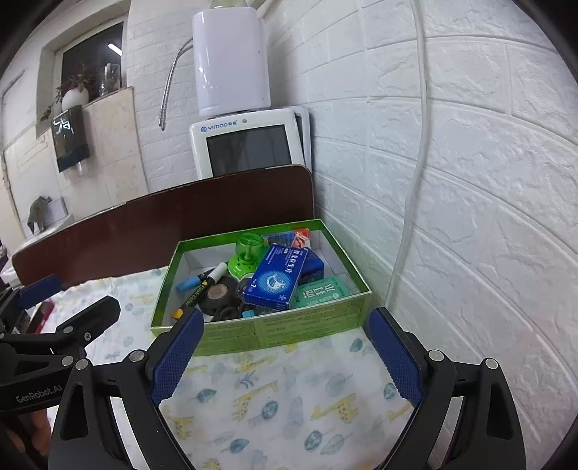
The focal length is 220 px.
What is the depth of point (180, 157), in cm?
77.4
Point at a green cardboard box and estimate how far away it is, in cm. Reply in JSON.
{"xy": [274, 333], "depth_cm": 25.6}
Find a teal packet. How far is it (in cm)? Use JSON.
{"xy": [321, 291], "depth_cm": 27.8}
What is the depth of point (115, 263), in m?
0.37
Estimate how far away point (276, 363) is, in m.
0.25
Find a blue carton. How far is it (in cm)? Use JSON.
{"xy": [276, 277], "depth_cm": 27.8}
